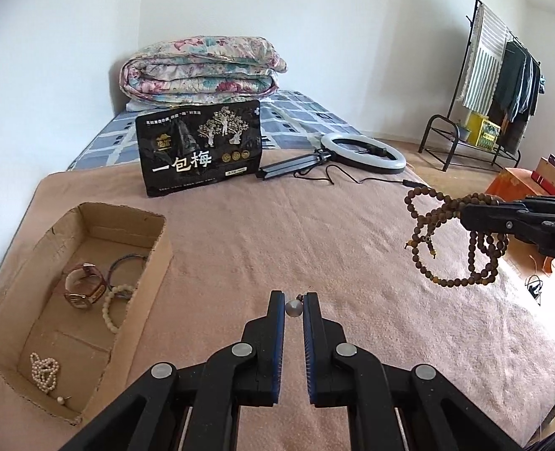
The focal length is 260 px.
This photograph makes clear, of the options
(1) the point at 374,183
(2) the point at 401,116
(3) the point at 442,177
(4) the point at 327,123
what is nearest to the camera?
(1) the point at 374,183

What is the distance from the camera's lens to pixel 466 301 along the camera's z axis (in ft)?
1.005

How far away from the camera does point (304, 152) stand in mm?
654

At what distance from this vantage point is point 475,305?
11.82 inches

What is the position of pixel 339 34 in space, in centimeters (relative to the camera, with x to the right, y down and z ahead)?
(39.6, -128.8, 135.5)

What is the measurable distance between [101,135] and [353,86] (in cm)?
163.2

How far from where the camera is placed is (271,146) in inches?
27.31

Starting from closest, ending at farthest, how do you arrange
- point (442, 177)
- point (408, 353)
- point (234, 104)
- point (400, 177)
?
1. point (408, 353)
2. point (234, 104)
3. point (400, 177)
4. point (442, 177)

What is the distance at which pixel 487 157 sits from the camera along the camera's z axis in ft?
7.018

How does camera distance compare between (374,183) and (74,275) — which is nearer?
(74,275)

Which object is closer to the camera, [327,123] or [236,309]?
[236,309]

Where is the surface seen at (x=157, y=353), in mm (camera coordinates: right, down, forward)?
(-126, 130, 223)

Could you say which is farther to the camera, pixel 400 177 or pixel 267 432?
pixel 400 177

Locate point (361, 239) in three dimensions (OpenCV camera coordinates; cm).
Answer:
(13.3, 2.1, 39.7)

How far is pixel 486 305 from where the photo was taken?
29.9 cm

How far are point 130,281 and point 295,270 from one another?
21.4 cm

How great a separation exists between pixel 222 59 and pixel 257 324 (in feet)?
3.689

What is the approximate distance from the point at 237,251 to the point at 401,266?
0.806 feet

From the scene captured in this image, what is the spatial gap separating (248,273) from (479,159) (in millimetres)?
2990

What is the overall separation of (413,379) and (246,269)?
0.280 meters

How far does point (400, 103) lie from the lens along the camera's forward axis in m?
1.780

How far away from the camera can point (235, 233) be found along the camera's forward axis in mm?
381

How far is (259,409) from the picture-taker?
193mm
